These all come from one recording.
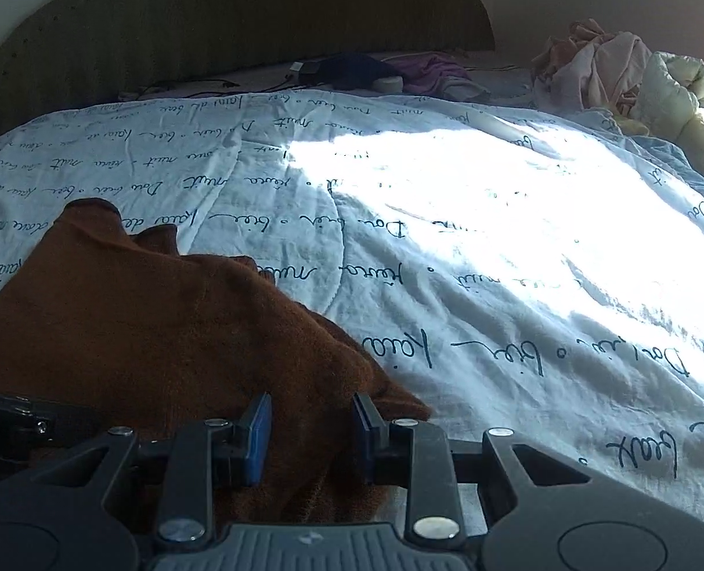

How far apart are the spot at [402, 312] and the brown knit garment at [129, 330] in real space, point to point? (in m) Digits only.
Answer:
0.144
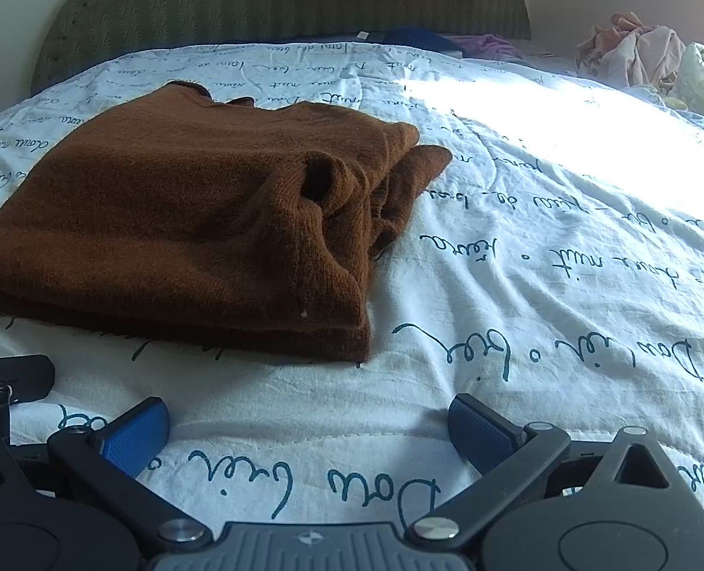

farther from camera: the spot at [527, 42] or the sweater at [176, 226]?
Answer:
spot at [527, 42]
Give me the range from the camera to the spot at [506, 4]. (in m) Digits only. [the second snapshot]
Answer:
1.622
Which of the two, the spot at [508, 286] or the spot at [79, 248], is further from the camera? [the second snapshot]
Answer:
spot at [508, 286]
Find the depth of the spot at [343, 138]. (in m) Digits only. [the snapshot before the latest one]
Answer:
0.453
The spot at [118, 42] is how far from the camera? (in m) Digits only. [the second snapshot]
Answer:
0.844
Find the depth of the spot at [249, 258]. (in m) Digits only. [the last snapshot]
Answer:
0.154
